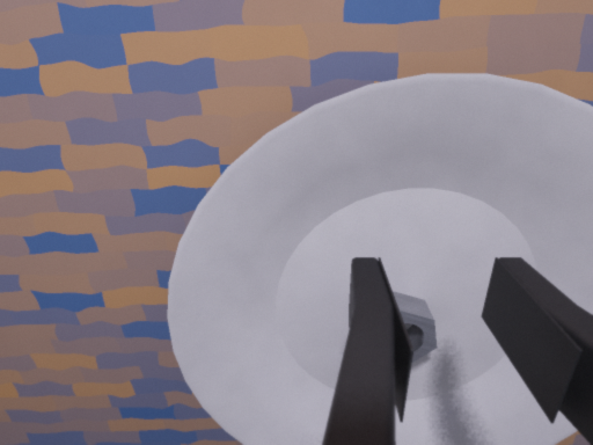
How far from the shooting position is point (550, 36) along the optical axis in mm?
157

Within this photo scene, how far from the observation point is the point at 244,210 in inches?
6.76

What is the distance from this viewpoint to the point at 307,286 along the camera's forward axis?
20.5 centimetres

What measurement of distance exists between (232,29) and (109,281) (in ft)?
0.47

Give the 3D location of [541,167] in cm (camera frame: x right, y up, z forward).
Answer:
(10.6, 2.4, 16.7)

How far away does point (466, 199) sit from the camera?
18.3 centimetres

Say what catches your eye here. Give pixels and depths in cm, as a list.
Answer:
- plate (432, 232): 19.1 cm

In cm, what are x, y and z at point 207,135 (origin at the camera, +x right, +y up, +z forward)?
(-4.1, 4.0, 17.5)

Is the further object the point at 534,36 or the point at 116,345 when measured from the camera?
the point at 116,345

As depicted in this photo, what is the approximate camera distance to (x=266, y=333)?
21.5 centimetres

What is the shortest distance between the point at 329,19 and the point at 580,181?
128mm

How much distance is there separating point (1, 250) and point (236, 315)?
5.05 inches

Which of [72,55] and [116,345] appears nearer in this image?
[72,55]

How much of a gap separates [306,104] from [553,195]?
119 millimetres

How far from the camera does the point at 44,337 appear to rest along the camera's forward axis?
0.23 m

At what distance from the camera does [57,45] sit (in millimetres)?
160

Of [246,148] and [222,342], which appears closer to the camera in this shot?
[246,148]

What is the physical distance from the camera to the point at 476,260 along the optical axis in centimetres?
19.7
